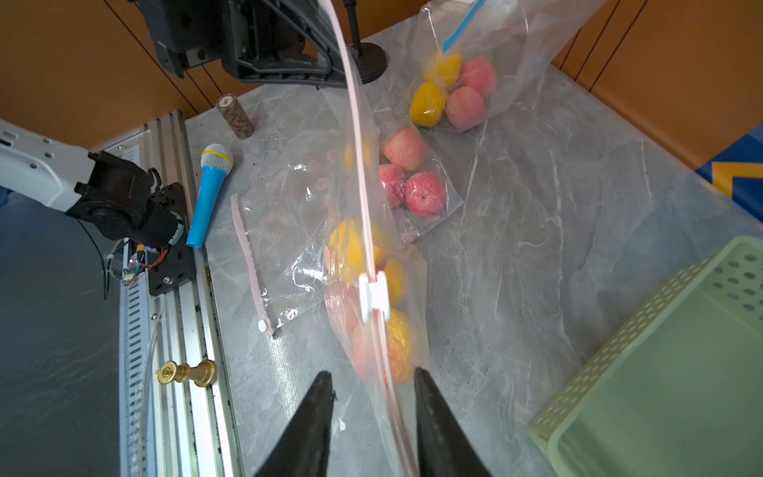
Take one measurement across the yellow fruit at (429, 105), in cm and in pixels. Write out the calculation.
Real span ~ 5.5 cm
Opposite edges: (413, 99), (443, 110)
Span in the image = sqrt((443 - 413)**2 + (110 - 99)**2) = 32 px
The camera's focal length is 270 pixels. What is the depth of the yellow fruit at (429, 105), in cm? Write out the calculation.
Depth = focal length * real span / span in the image = 270 * 5.5 / 32 = 46.4 cm
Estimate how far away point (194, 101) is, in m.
0.619
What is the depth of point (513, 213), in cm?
39.8
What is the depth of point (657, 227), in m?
0.363
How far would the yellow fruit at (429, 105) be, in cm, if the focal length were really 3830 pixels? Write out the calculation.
Depth = focal length * real span / span in the image = 3830 * 5.5 / 32 = 658.3 cm
